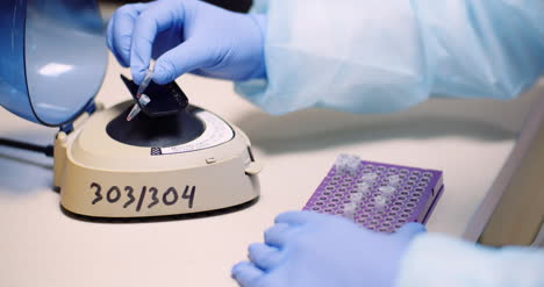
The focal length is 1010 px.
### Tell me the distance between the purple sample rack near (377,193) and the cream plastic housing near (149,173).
17.0 cm.

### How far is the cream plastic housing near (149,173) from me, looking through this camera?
73.6 cm.

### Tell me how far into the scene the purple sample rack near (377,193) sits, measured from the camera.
75.6 cm.

